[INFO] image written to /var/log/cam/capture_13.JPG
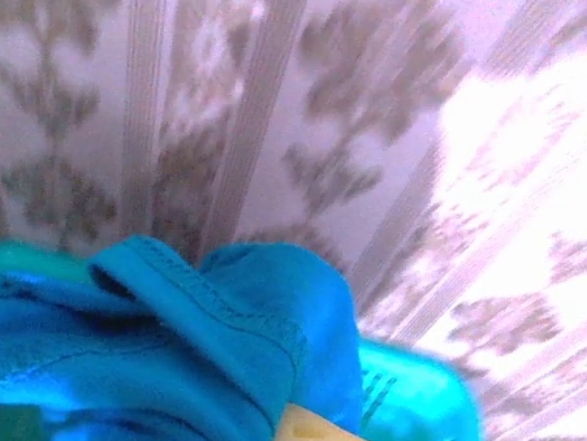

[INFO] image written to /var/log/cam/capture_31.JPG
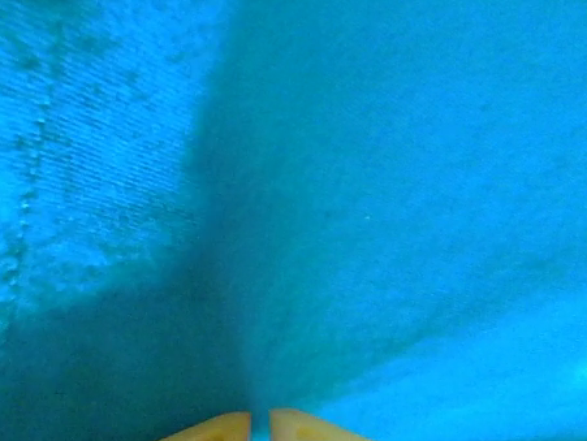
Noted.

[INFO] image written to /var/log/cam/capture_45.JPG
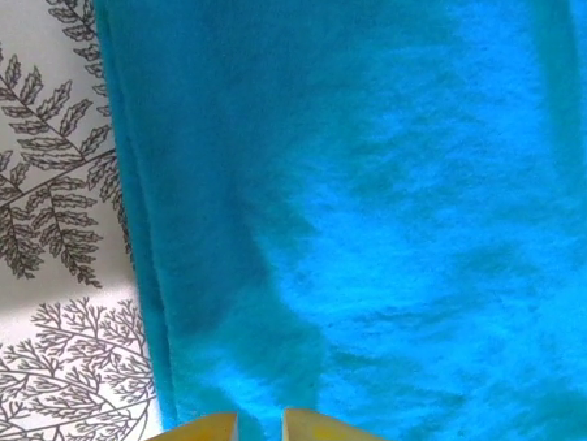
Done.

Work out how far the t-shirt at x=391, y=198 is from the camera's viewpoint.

About 0.133m

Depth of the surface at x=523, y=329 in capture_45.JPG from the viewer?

About 0.168m

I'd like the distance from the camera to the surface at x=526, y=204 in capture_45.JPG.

About 0.153m

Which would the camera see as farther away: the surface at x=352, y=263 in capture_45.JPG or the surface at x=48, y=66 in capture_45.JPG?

The surface at x=352, y=263 in capture_45.JPG

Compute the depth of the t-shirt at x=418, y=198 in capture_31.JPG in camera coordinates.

About 0.098m

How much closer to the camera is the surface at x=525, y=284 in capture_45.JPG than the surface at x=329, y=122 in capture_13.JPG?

0.071m

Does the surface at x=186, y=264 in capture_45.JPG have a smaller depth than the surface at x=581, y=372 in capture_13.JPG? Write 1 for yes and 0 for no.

1

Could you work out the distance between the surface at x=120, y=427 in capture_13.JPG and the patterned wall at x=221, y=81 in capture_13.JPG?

About 0.180m

